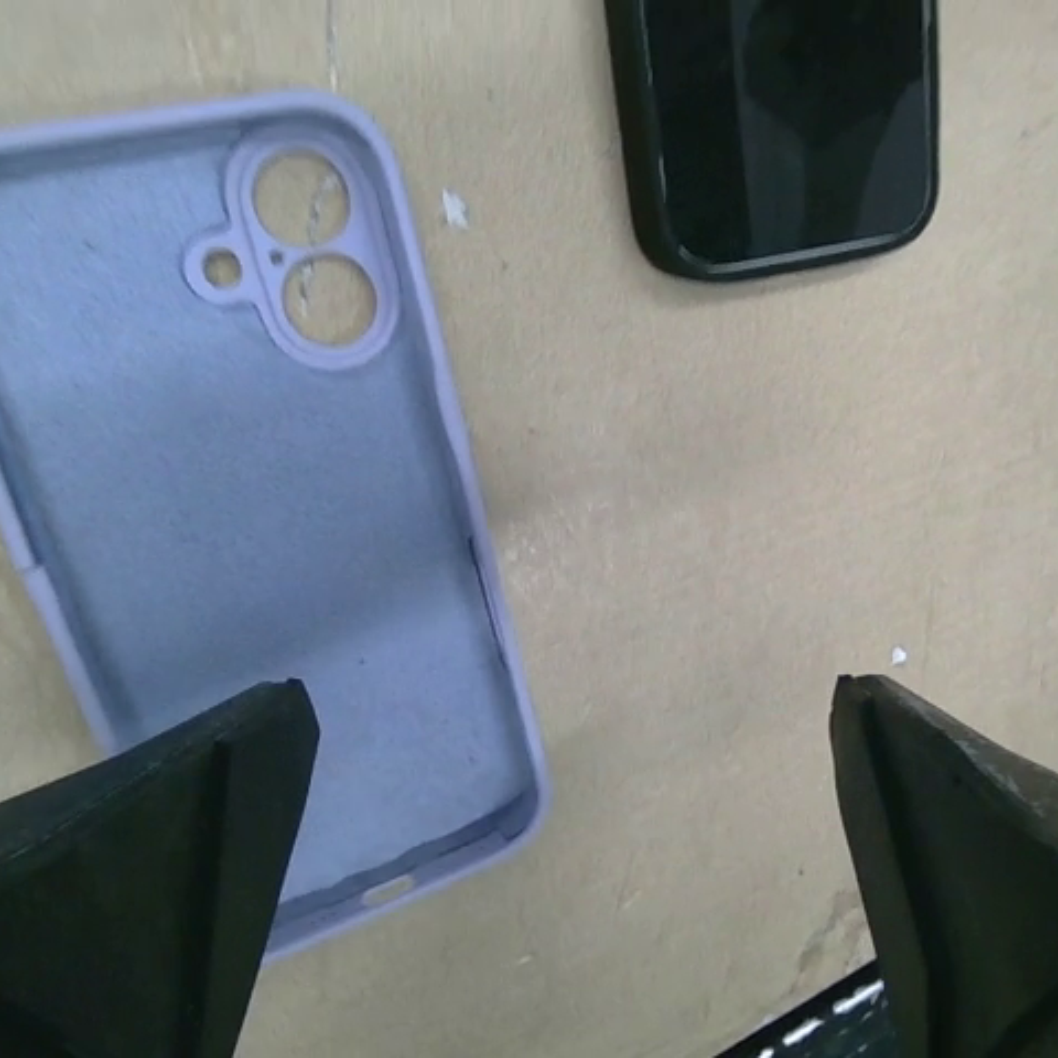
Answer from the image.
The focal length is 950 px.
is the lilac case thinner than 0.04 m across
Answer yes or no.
no
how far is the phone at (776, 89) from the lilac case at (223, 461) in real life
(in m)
0.131 m
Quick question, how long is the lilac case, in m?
0.156 m
